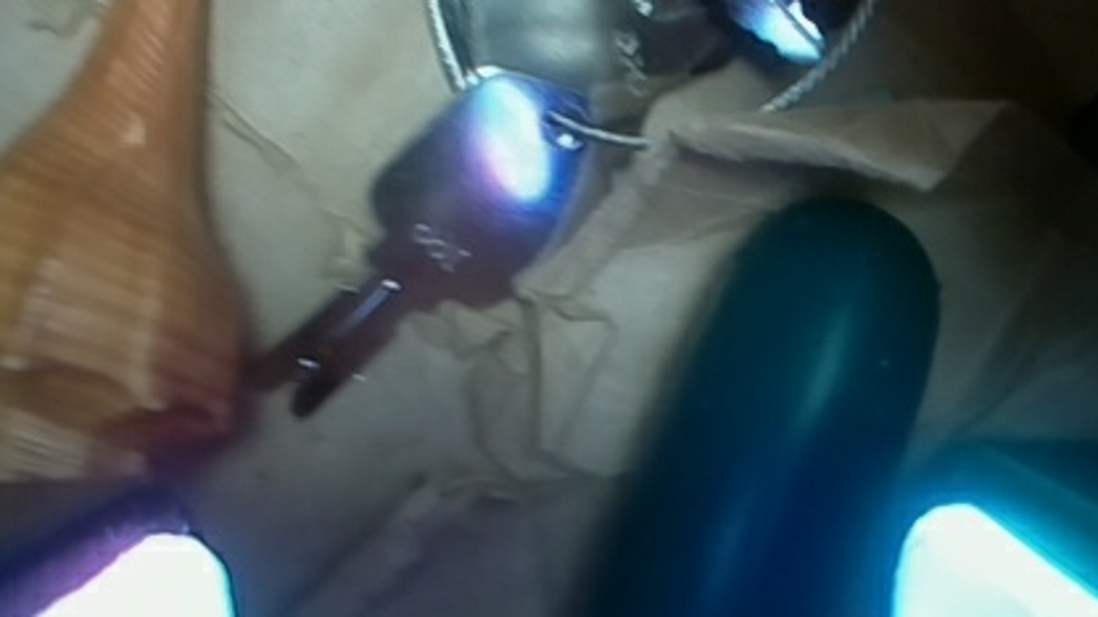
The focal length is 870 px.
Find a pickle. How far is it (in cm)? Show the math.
Location: (758, 491)
Edge pixels: (640, 454), (858, 549)
Apparent size = sqrt((858 - 640)**2 + (549 - 454)**2) = 238 px
Actual size ~ 2.6 cm
Depth = focal length * actual size / apparent size = 870 * 2.6 / 238 = 9.5 cm
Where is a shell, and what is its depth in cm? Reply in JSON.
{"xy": [77, 270], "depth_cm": 8.1}
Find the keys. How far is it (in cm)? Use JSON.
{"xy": [605, 3], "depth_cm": 10.2}
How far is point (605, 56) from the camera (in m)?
0.103
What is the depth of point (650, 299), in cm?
10.8
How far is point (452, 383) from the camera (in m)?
0.107
